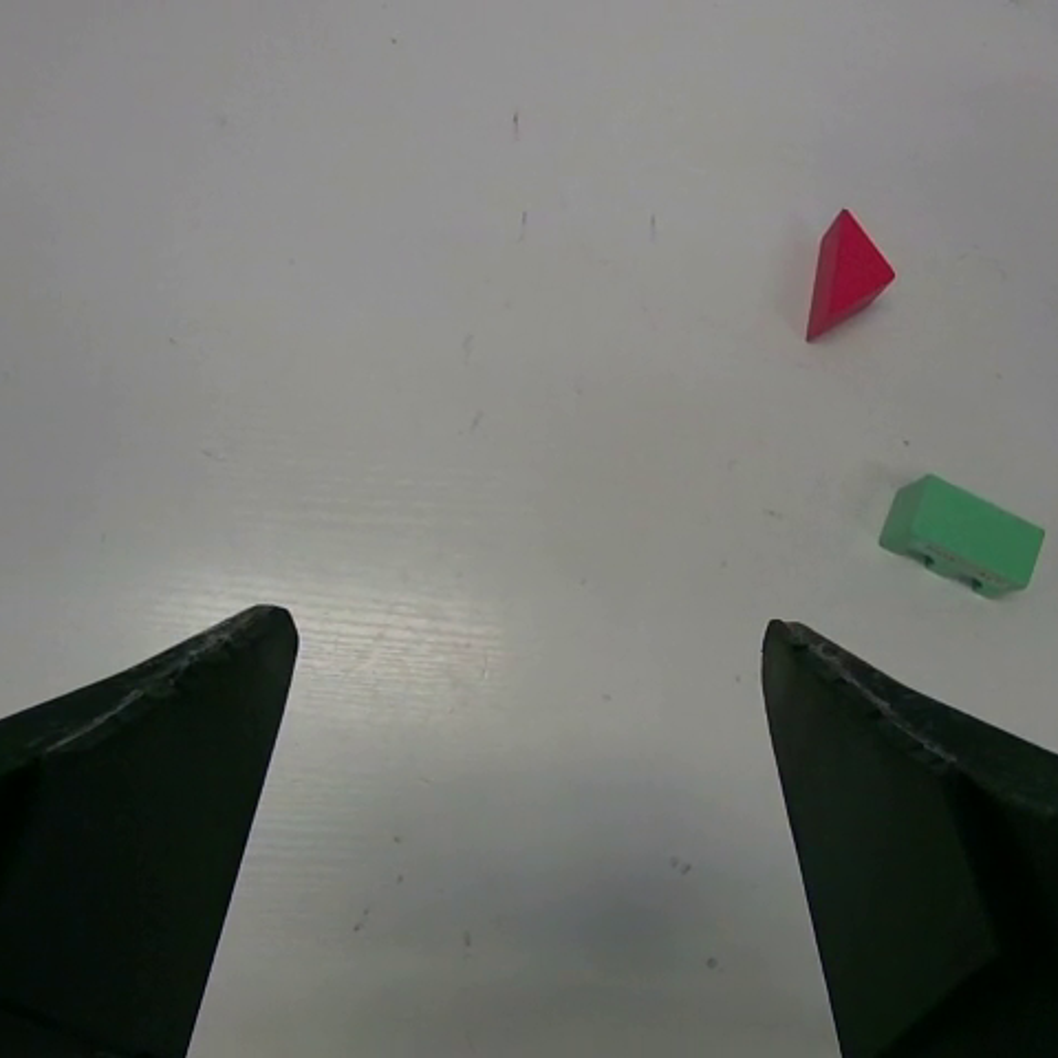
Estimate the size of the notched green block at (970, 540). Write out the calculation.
Actual size ≈ 6.5 cm
Edges: (892, 503), (1033, 571)
Size in pixels = √((1033 − 892)² + (571 − 503)²) = 157 px
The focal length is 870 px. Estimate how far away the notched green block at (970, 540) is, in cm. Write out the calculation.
Depth = focal length × actual size ÷ size in pixels = 870 × 6.5 ÷ 157 = 36.0 cm
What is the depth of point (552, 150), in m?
0.426
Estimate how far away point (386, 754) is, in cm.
35.8
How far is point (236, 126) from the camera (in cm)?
41.0
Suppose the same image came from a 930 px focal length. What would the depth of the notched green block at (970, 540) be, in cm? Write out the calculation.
Depth = focal length × actual size ÷ size in pixels = 930 × 6.5 ÷ 157 = 38.5 cm
